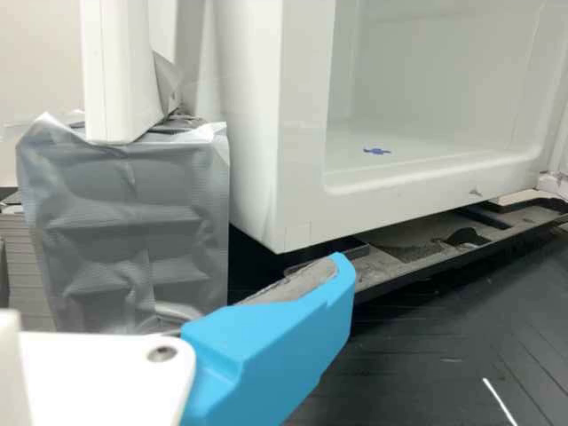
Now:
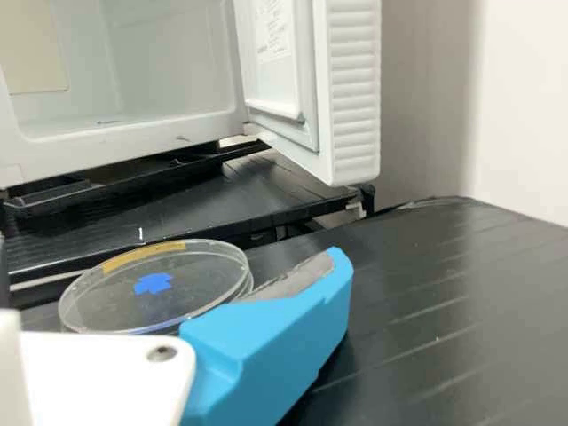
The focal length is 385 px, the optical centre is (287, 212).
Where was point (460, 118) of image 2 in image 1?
out of view
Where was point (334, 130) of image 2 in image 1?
out of view
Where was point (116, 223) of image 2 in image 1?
[430, 341]
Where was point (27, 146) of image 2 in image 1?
[325, 199]
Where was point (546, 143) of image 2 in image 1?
out of view
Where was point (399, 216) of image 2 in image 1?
out of view
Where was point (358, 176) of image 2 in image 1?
out of view
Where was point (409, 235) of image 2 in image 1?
out of view
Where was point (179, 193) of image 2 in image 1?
[482, 284]
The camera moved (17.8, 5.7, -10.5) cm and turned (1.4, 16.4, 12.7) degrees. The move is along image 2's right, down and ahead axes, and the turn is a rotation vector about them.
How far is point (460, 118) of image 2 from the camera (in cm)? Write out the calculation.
In image 1: out of view, so can't triangulate
Estimated depth ≈ 30.5 cm
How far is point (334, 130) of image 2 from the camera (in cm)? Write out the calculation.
In image 1: out of view, so can't triangulate
Estimated depth ≈ 23.9 cm
